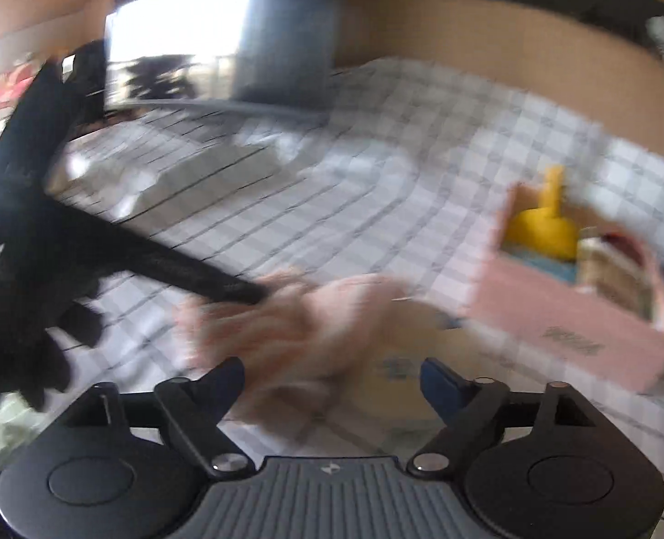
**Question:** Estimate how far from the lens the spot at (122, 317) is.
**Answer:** 270 mm

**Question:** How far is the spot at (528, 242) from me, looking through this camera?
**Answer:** 313 mm

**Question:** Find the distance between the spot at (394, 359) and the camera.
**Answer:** 218 mm

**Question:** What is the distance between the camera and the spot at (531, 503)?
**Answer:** 39 mm

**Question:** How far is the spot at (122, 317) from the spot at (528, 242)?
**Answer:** 400 mm

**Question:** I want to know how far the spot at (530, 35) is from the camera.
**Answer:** 330 mm

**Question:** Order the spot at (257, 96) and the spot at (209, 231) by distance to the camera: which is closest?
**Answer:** The spot at (209, 231)

